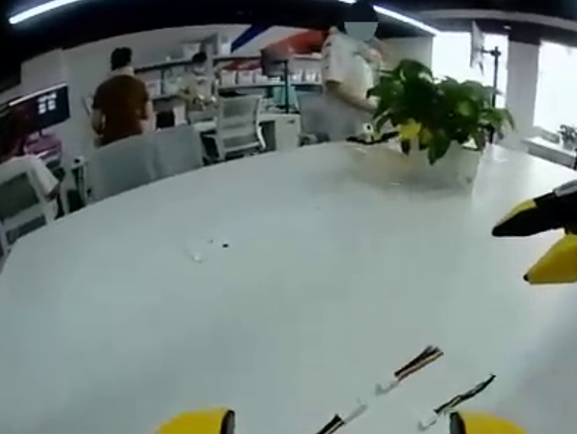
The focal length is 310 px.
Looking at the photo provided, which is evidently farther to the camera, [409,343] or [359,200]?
[359,200]

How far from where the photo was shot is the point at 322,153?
1.142 m

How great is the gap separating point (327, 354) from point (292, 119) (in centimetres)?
312.3

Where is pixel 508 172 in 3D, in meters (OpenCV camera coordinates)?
(0.800, -0.203, 0.931)

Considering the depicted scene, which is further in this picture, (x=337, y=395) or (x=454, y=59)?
(x=454, y=59)

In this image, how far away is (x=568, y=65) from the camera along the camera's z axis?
2920 millimetres

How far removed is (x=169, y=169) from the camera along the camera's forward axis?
3.989 ft

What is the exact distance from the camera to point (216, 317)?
0.338m

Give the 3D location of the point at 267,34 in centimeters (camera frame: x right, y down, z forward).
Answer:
(-56.8, -349.1, 516.9)

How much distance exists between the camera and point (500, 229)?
8.28 inches

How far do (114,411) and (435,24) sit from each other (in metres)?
6.706

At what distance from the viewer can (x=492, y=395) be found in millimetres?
192

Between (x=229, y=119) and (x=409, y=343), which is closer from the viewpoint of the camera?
(x=409, y=343)

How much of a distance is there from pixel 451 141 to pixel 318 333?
598 millimetres

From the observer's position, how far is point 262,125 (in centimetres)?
318.9

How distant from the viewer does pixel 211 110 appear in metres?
4.255

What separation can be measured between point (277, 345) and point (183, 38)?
5.864 m

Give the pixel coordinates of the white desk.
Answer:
(248,288)
